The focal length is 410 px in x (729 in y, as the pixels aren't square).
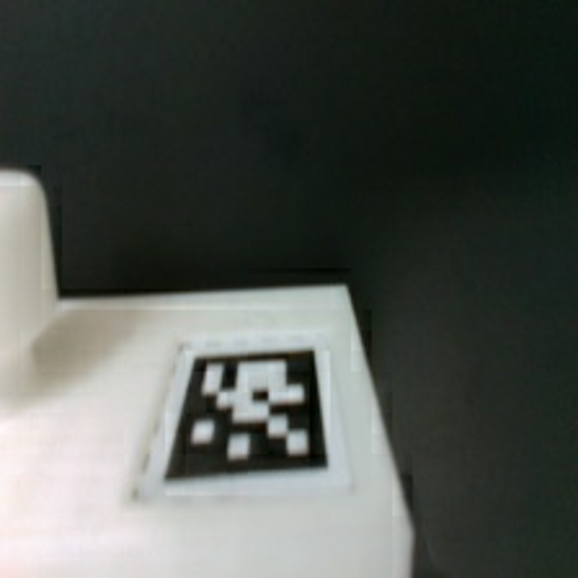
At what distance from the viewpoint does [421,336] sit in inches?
4.11

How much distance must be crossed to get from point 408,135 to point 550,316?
4.8 centimetres

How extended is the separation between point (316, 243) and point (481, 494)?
63 mm

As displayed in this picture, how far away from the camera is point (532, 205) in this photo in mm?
100

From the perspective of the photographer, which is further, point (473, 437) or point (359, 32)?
point (473, 437)

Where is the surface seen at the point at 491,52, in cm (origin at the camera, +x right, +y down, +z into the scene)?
(4.5, -3.0, 9.3)

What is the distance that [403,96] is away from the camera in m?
0.093

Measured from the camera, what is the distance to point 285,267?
3.87 inches

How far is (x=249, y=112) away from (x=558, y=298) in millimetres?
83

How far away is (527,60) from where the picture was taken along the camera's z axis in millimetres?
94

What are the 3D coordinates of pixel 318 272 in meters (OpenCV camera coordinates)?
(0.006, -0.002, 0.099)

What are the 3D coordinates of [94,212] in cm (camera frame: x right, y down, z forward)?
(-4.5, -0.9, 9.3)

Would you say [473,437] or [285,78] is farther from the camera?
[473,437]

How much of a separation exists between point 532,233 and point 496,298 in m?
0.012

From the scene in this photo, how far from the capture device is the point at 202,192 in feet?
0.308

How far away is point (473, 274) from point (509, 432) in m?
0.029

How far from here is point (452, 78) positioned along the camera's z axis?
3.68 inches

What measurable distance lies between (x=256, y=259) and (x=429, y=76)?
46mm

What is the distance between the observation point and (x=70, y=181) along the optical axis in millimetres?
92

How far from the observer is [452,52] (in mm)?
92
